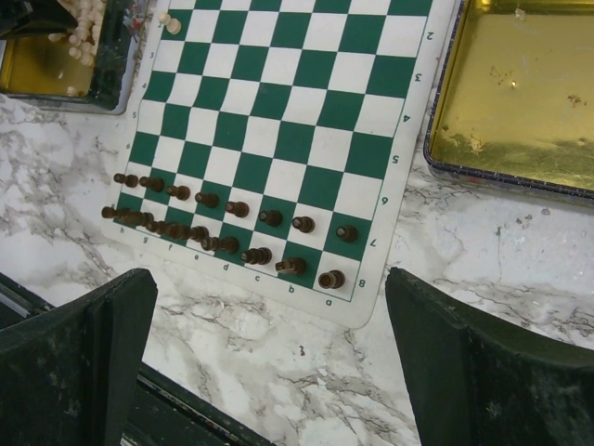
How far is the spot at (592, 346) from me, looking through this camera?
The depth is 11.5 inches.
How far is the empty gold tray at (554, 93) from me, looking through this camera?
The depth is 12.2 inches.
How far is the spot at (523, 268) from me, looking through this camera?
The depth is 12.3 inches.
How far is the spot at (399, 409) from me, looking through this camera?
The depth is 13.3 inches.
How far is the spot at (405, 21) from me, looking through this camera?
The depth is 14.2 inches.
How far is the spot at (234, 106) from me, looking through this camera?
The depth is 16.5 inches.
